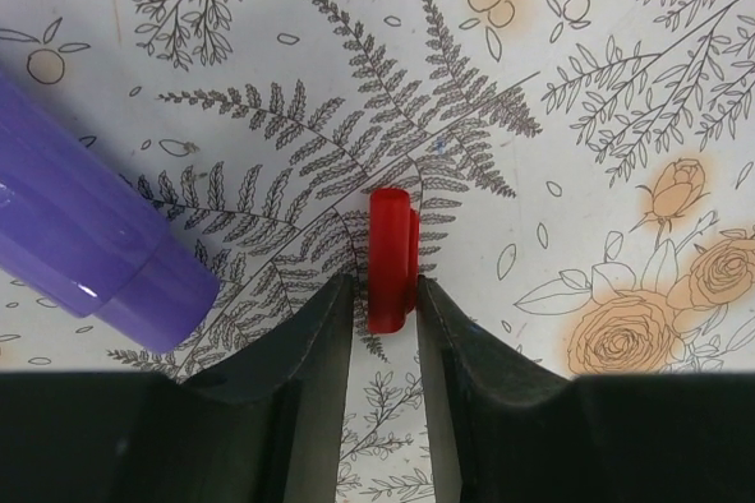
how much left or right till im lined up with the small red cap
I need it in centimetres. 0.3 right
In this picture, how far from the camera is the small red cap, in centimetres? 13.4
